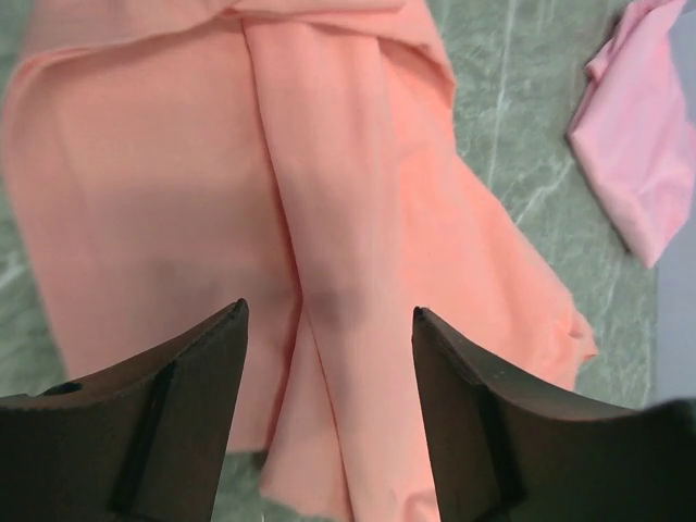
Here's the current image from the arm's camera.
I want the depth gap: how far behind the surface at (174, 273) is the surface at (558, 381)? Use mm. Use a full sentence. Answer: The distance from the camera to the surface at (558, 381) exceeds that to the surface at (174, 273) by 151 mm.
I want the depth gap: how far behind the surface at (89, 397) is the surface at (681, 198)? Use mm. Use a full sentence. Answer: The distance from the camera to the surface at (681, 198) exceeds that to the surface at (89, 397) by 424 mm.
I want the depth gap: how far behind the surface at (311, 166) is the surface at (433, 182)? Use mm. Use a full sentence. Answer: The distance from the camera to the surface at (433, 182) exceeds that to the surface at (311, 166) by 66 mm.
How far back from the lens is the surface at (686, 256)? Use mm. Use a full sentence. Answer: Relative to the camera, the surface at (686, 256) sits at a depth of 567 mm.
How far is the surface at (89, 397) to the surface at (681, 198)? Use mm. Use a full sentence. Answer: The distance separating the surface at (89, 397) and the surface at (681, 198) is roughly 615 mm.
